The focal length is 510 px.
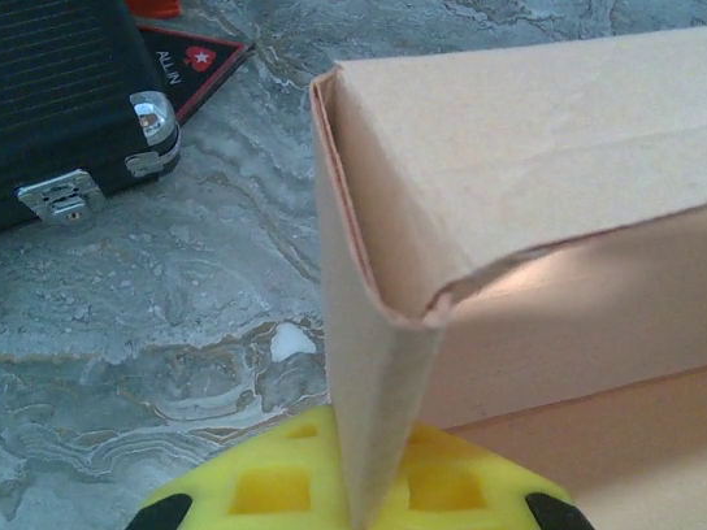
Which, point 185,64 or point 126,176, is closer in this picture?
point 126,176

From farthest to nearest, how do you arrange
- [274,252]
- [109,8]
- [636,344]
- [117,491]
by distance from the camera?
[274,252] > [117,491] > [109,8] > [636,344]

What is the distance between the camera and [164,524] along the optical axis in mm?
58

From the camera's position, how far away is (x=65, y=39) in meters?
0.19

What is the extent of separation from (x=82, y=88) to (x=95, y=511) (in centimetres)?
17.4

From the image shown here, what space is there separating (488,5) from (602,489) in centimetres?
29.6

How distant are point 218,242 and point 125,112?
3.20 inches

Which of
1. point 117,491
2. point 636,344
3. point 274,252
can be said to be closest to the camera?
point 636,344

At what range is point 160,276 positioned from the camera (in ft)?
0.80

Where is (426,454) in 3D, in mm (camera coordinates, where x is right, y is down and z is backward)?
(10, 27, -74)

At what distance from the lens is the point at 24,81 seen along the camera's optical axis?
0.18 metres

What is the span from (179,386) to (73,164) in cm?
10.7

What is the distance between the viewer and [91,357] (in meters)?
0.23

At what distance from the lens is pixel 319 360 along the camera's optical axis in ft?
0.83

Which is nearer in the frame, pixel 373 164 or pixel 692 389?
pixel 373 164

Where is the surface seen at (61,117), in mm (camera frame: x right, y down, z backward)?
(-108, -54, -184)

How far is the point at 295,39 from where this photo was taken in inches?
11.33

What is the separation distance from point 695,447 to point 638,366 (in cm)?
3.0

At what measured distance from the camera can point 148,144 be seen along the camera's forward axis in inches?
7.91

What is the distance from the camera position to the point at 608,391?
0.15 metres

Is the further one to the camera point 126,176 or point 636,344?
point 126,176

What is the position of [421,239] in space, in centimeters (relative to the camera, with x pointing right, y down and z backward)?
(0.7, -0.3, -5.1)
